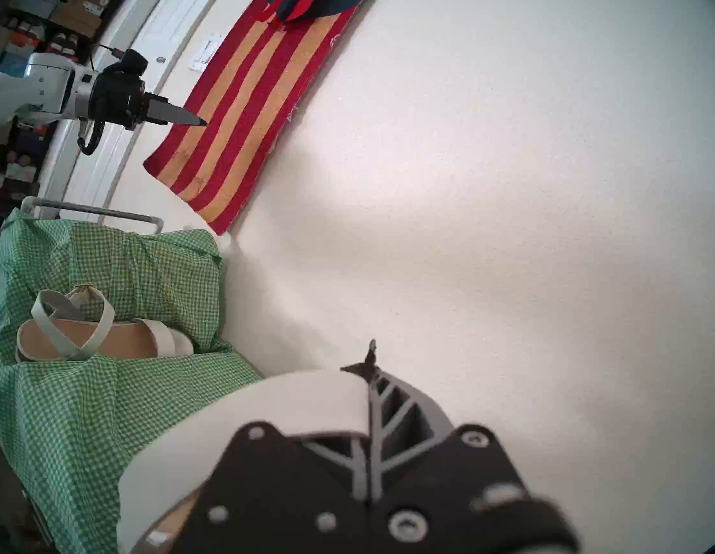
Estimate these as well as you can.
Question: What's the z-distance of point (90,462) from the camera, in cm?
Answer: 21.1 cm

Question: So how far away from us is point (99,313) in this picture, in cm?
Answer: 37.6 cm

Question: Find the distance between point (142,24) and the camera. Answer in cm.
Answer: 114.6 cm

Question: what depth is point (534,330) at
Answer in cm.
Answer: 36.0 cm

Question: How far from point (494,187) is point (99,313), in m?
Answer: 0.549 m

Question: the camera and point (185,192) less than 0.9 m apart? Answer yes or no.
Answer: yes

